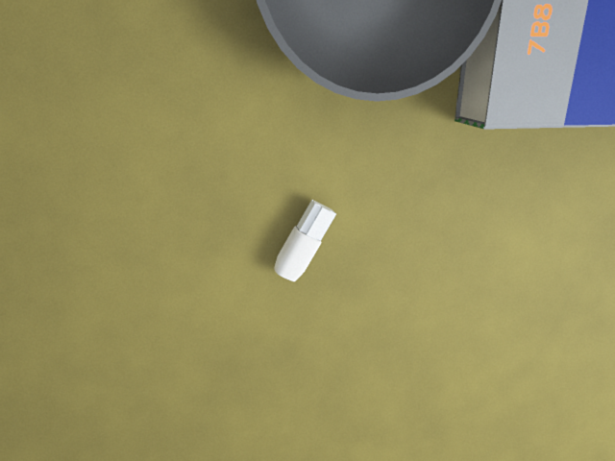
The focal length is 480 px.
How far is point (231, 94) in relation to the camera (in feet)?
0.68

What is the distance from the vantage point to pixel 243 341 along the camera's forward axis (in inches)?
9.78

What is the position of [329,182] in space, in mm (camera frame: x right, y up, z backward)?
(10, 23, -229)

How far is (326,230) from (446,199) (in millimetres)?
64

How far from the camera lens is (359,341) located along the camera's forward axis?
265 millimetres

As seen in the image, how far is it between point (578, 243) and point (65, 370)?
28.1cm

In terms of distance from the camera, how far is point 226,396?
10.14 inches

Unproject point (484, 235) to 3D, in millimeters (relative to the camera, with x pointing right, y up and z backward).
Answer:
(95, -3, -259)

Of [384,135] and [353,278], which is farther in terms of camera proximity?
[353,278]

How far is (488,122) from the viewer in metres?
0.21

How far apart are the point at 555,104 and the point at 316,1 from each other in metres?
0.11

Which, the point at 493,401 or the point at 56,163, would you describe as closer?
the point at 56,163

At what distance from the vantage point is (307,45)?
0.632 feet

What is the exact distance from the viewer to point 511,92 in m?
0.20

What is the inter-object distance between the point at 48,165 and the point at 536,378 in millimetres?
299

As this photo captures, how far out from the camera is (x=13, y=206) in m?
0.20

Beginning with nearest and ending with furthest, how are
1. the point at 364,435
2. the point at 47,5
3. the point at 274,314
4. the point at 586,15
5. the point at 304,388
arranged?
1. the point at 47,5
2. the point at 586,15
3. the point at 274,314
4. the point at 304,388
5. the point at 364,435
